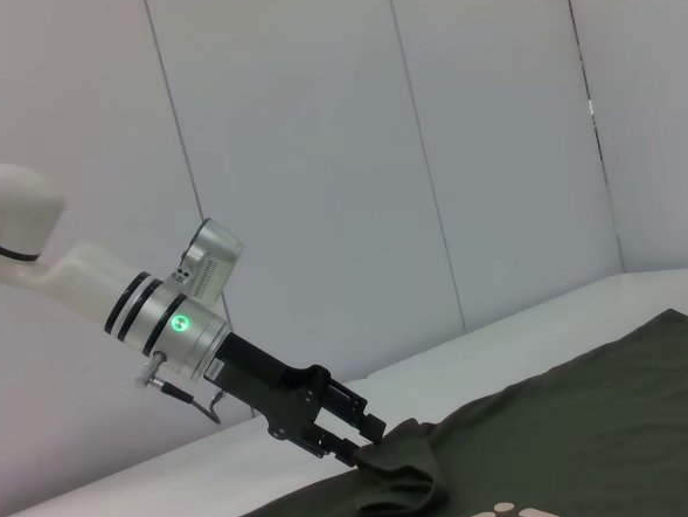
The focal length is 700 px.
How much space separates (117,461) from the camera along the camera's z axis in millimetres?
844

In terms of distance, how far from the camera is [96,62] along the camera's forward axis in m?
0.881

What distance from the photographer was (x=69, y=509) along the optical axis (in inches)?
28.68

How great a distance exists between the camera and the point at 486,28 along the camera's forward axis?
1.192 meters

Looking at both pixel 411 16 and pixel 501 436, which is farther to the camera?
pixel 411 16

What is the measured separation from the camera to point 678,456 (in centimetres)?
49.5

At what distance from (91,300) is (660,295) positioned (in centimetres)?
82.2

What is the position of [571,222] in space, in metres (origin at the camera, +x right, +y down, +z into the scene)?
(0.406, -0.063, 1.264)

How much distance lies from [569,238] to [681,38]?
0.362m

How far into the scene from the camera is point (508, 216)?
3.925ft

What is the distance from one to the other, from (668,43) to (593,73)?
0.148 metres

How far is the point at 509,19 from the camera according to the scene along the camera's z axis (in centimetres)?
121.6

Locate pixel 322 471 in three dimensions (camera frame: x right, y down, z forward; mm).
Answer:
(-19, 195, 647)

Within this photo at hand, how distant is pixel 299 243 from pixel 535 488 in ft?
1.843

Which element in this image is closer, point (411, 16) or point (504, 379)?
point (504, 379)

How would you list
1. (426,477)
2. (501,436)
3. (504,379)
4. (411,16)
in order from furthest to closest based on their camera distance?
1. (411,16)
2. (504,379)
3. (501,436)
4. (426,477)

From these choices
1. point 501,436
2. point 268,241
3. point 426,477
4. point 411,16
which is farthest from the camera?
point 411,16

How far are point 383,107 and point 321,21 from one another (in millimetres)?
153

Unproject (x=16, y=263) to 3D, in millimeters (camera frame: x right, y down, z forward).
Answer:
(-256, 4, 562)

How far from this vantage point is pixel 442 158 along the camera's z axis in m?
1.135

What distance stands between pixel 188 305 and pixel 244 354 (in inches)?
2.40

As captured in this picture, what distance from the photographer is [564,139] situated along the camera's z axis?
1262 millimetres

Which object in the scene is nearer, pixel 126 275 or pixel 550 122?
pixel 126 275
